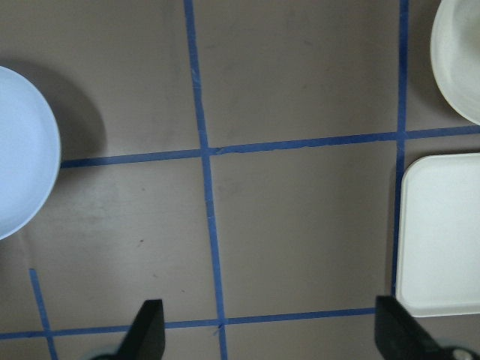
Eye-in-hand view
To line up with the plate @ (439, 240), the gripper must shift right.
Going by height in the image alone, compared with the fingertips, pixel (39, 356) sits lower.
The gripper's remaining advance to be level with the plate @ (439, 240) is 0.289 metres.
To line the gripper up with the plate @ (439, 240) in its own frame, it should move 0.245 metres to the right and 0.048 metres down.
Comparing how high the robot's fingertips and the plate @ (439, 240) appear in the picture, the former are lower.
